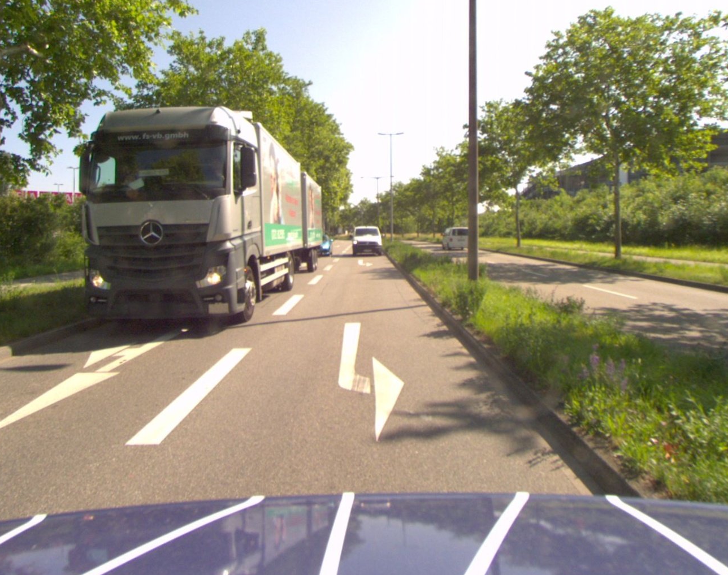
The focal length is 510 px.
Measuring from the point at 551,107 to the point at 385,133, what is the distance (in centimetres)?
2163

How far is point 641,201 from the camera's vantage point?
148 ft

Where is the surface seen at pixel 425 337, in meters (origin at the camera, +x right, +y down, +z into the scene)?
(0.95, 0.74, 8.19)

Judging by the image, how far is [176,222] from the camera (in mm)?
7695

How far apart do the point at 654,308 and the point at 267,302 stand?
8809 millimetres

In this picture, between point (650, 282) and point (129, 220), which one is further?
point (650, 282)

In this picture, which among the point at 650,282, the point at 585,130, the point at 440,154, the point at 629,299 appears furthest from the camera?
the point at 440,154

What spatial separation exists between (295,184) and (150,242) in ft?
23.7

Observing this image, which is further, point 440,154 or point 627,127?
point 440,154

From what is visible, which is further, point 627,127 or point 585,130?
point 585,130

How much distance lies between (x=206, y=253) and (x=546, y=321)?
527 cm

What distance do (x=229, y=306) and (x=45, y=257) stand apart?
19317mm

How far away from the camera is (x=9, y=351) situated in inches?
273

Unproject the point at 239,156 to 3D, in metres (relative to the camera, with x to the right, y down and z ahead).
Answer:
(-2.04, -2.14, 8.14)

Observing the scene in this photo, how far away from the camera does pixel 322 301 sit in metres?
12.5

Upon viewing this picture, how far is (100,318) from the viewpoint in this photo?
25.9 feet

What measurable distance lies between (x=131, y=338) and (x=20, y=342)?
1.58 meters

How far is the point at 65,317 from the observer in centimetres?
953

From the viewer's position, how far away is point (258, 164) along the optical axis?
384 inches

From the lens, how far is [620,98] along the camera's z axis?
21028mm

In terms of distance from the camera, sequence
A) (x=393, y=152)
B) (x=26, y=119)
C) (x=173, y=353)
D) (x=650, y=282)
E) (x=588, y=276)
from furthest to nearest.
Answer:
(x=393, y=152) → (x=588, y=276) → (x=650, y=282) → (x=26, y=119) → (x=173, y=353)

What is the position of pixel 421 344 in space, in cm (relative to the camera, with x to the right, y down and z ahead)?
(83, 81, 770)

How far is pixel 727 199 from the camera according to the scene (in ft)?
105
